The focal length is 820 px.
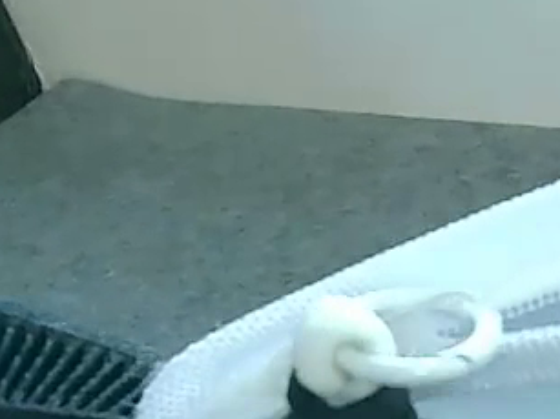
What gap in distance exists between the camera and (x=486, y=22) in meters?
0.511

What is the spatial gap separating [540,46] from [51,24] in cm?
42.2

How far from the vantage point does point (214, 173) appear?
0.598 metres

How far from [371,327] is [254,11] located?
530 millimetres

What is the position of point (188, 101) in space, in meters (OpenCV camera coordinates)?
(-0.073, -0.088, 0.710)

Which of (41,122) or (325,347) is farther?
(41,122)

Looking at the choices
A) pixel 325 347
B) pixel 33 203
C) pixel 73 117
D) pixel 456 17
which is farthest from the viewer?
pixel 73 117

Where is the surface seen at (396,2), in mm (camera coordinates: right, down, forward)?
(76, -133, 539)

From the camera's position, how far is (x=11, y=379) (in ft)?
0.400

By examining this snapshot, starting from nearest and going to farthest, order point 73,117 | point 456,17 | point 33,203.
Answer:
point 456,17, point 33,203, point 73,117

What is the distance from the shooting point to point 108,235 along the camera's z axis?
1.859 feet

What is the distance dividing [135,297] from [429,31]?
0.249 meters

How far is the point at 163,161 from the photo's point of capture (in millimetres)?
633

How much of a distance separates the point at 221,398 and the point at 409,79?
0.475 metres

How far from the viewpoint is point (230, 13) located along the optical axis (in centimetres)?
62.2

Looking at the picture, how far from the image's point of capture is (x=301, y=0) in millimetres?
580

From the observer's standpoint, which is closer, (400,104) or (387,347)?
(387,347)

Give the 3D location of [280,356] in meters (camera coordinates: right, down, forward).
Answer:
(0.000, 0.021, 0.116)

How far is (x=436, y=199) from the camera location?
1.617 ft

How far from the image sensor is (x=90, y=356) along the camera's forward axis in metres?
0.130

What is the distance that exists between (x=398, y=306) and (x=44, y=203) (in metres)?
0.553

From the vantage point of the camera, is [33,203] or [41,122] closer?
[33,203]

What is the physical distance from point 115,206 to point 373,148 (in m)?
0.182
